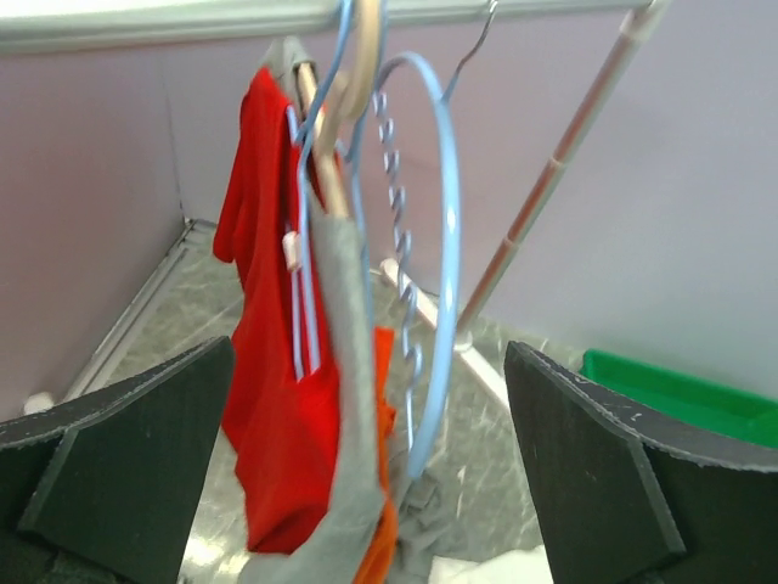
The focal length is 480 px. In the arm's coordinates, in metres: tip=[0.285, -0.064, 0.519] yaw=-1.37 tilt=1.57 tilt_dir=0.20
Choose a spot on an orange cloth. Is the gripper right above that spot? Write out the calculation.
Orange cloth: at (377, 562)
Going straight down, the gripper lands at: (281, 551)
Offset right in the image ≈ 0.066 m
Offset up in the image ≈ -0.012 m
Image right, in the arm's axes = (cos(yaw), sin(yaw)) = (cos(-1.37), sin(-1.37)) = (0.199, -0.980)
Image up, in the arm's axes = (-sin(yaw), cos(yaw)) = (0.980, 0.199)
Move = offset right · image right + offset up · image up = 0.066 · (0.199, -0.980) + (-0.012) · (0.980, 0.199) = (0.001, -0.067) m
New position = tip + move = (0.285, -0.064) + (0.001, -0.067) = (0.286, -0.131) m
Length of the move = √(0.001² + (-0.067)²) = 0.067 m
Lined up (within 0.02 m)? 0.067 ≥ 0.02, so no
